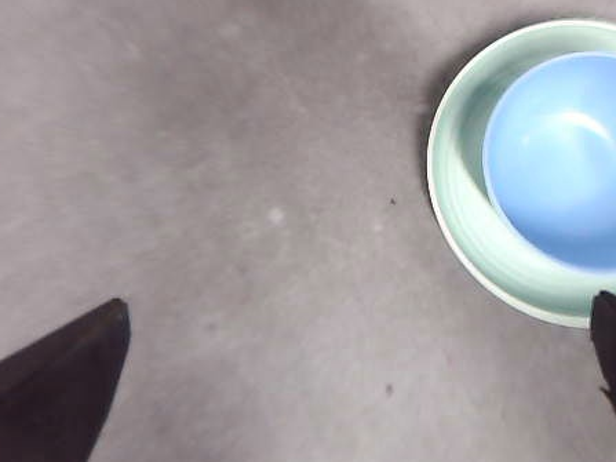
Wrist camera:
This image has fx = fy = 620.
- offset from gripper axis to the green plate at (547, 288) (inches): right 5, down 6
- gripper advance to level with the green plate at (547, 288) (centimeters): 24
